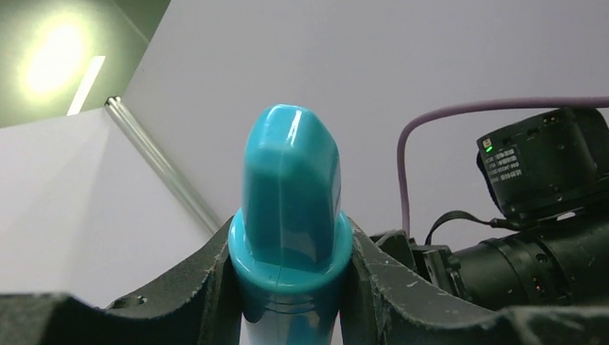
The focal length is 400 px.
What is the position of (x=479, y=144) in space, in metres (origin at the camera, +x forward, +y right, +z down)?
(0.261, 0.114, -0.018)

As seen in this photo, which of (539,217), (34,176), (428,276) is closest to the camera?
(428,276)

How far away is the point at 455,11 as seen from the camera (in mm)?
646

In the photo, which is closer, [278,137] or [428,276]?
[278,137]

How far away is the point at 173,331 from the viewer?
0.054 m

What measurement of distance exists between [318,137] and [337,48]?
0.702m

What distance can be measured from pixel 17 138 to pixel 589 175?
3.132 feet

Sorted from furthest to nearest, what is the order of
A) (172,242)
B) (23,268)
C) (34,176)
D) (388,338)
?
(172,242)
(34,176)
(23,268)
(388,338)

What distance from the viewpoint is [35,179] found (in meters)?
0.769

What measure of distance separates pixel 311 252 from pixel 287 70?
2.449 ft

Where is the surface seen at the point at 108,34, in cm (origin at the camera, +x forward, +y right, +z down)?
(237.1, -120.0, -84.4)

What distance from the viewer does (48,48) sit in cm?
205.8

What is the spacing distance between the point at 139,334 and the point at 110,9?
9.582 ft

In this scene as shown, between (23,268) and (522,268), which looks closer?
(522,268)

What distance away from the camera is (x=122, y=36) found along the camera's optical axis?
242.7 cm

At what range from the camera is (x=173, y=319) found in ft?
0.199

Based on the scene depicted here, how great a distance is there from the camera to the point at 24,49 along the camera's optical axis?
1969 mm

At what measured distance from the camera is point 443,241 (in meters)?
0.741

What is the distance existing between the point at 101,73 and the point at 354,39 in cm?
196.4

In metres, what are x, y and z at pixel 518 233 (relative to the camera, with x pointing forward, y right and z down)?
(0.245, 0.131, 0.038)

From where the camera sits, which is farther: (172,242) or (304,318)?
(172,242)

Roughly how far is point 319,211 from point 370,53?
684mm

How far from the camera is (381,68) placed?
28.25 inches
